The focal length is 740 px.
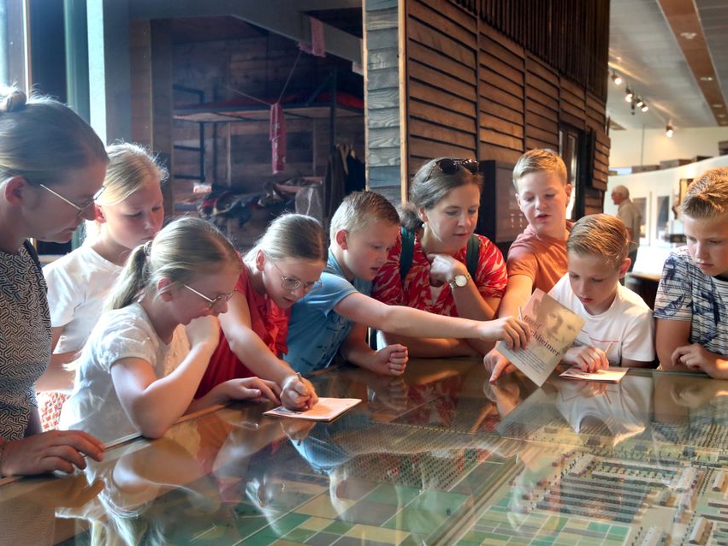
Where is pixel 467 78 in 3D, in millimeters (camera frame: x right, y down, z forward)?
(738, -1386, 5276)

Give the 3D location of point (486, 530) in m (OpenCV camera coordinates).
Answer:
(0.17, 0.35, 1.01)

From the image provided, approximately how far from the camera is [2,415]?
152 cm

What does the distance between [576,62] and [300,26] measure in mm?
3912

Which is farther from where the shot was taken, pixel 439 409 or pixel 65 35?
pixel 65 35

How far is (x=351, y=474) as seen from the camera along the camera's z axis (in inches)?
49.6

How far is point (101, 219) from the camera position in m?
2.41

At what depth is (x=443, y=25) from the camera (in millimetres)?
4728

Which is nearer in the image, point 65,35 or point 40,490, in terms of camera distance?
point 40,490

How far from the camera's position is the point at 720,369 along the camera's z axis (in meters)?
2.08

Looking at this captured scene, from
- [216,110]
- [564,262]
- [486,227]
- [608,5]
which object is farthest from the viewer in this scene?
[608,5]

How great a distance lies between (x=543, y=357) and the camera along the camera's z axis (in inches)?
80.5

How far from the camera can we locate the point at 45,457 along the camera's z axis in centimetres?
129

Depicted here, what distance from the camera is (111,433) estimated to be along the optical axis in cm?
174

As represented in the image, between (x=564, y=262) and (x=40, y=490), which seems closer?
(x=40, y=490)

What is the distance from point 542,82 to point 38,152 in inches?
263

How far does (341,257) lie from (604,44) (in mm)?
8870

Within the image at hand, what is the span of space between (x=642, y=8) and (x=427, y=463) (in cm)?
949

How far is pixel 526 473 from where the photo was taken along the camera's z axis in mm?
1255

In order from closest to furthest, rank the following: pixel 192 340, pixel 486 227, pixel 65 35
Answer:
pixel 192 340, pixel 65 35, pixel 486 227

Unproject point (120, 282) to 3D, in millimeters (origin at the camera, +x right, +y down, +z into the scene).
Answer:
(-606, 25, 1871)

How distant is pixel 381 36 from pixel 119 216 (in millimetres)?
2293

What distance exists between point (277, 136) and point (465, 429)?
6.12 m
